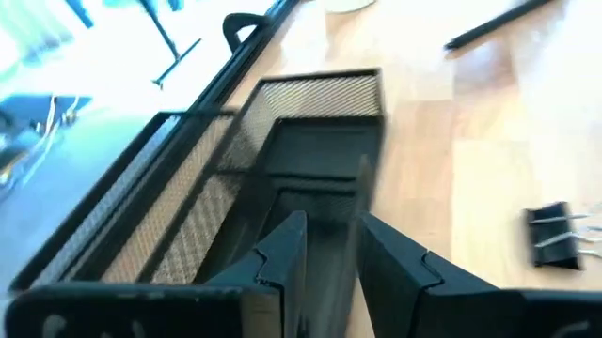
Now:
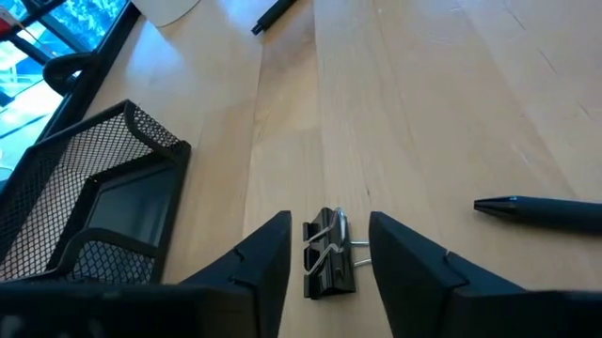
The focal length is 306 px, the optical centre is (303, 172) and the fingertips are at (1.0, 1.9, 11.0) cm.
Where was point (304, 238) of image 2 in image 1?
[527, 219]
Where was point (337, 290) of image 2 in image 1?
[566, 264]
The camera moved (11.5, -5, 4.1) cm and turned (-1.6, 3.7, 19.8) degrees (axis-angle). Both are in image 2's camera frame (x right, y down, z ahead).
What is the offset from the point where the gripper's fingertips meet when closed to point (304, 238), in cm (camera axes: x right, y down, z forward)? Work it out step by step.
In image 1: (527, 219)
Lens distortion: small
Without the rotation = (527, 219) rotated by (1.6, -3.7, -19.8) degrees = (499, 137)
Parallax in x = 499 - 304 = 195 px
Pixels from centre = 499 - 303 = 196 px
Depth = (focal length * move right - pixels from centre * move ahead) / parallax = (306 * 11.5 - 196 * 4.1) / 195 = (3519 - 803.6) / 195 = 2715.4 / 195 = 13.9 cm
Right of the camera = (x - centre x) * depth / focal length = (304 - 303) * 13.9 / 306 = 0.0 cm
Down from the camera = (y - centre y) * depth / focal length = (238 - 172) * 13.9 / 306 = 3.0 cm
Offset = (right, down, depth) - fingertips = (0.0, 3.0, 13.9) - (1.0, 1.9, 11.0) = (-1.0, 1.1, 2.9) cm
Between the fingers? no
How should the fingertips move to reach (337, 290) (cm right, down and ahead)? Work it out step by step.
In image 1: (566, 264)
Lens distortion: small
Without the rotation = (566, 264) rotated by (1.6, -3.7, -19.8) degrees = (546, 165)
Parallax in x = 546 - 337 = 209 px
Pixels from centre = 546 - 303 = 243 px
Depth = (focal length * move right - pixels from centre * move ahead) / parallax = (306 * 11.5 - 243 * 4.1) / 209 = (3519 - 996.3) / 209 = 2522.7 / 209 = 12.1 cm
Right of the camera = (x - centre x) * depth / focal length = (337 - 303) * 12.1 / 306 = 1.3 cm
Down from the camera = (y - centre y) * depth / focal length = (290 - 172) * 12.1 / 306 = 4.7 cm
Offset = (right, down, depth) - fingertips = (1.3, 4.7, 12.1) - (1.0, 1.9, 11.0) = (0.3, 2.8, 1.1) cm
Between the fingers? no
